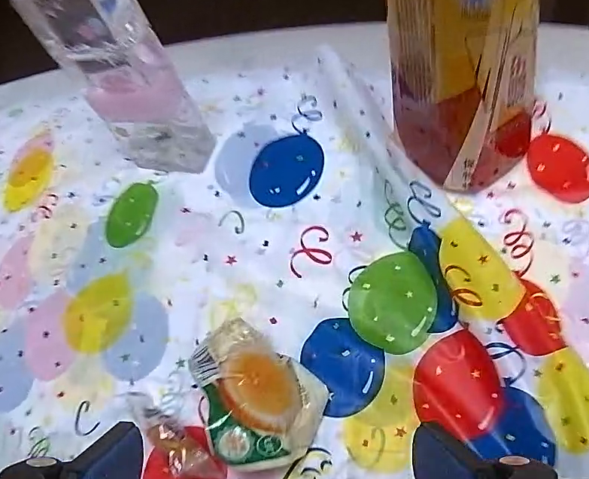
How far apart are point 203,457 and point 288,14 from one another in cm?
150.0

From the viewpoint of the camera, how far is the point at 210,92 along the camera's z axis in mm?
372

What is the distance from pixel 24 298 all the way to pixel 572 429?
31.1cm

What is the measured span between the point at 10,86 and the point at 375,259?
0.370 metres

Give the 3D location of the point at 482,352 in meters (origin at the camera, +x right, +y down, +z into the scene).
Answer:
(0.086, 0.050, 0.242)

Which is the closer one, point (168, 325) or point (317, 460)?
point (317, 460)

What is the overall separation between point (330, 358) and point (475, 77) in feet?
0.467

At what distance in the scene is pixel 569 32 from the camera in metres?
0.334

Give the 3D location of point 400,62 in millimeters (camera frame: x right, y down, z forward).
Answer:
(48, -80, 243)

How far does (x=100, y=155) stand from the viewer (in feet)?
1.205

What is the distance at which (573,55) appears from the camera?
323 mm

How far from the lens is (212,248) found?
1.006ft

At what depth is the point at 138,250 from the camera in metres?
0.319

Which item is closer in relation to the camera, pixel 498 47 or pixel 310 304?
pixel 498 47

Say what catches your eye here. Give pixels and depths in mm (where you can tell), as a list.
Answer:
- round orange-topped snack [262, 395]: 231 mm
- tall orange-and-yellow jar [462, 20]: 198 mm
- clear pink-filled container [119, 73]
- small amber candy [176, 447]: 237 mm

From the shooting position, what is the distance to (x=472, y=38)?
20.4 centimetres

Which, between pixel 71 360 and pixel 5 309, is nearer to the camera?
pixel 71 360

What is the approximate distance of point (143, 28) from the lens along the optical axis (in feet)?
0.843
